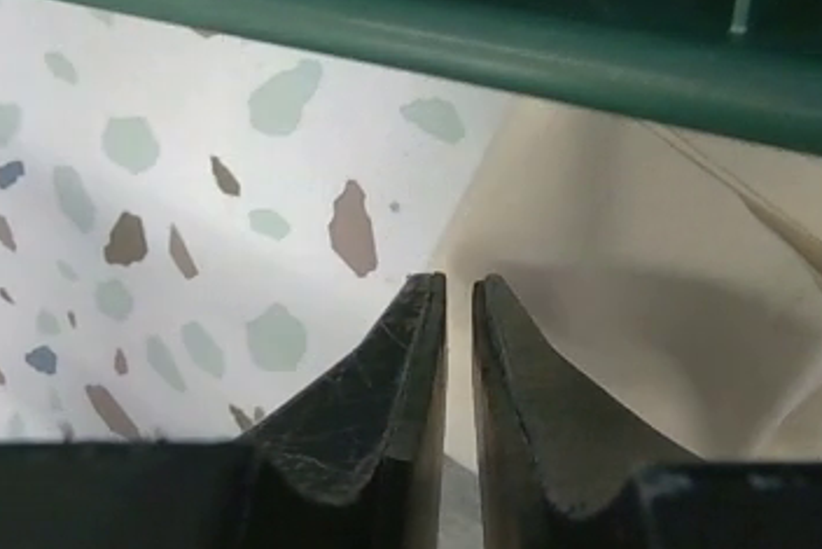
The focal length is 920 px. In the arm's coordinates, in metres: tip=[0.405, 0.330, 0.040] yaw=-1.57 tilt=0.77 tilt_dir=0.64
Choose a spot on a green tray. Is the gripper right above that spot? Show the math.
Green tray: pixel (802, 12)
Where the gripper would land: (519, 249)
Error right in the image ≈ 0.059 m
Error up in the image ≈ 0.052 m
Image right, in the arm's axes = (cos(yaw), sin(yaw)) = (cos(-1.57), sin(-1.57)) = (0.001, -1.000)
Image up, in the arm's axes = (-sin(yaw), cos(yaw)) = (1.000, 0.001)
Move = error right * image right + error up * image up = 0.059 * (0.001, -1.000) + 0.052 * (1.000, 0.001) = (0.052, -0.059) m
Target = tip + move = (0.405, 0.330) + (0.052, -0.059) = (0.457, 0.271) m
Distance to move = sqrt(0.052^2 + (-0.059)^2) = 0.079 m
Lined up (within 0.02 m)? 0.079 >= 0.02, so no
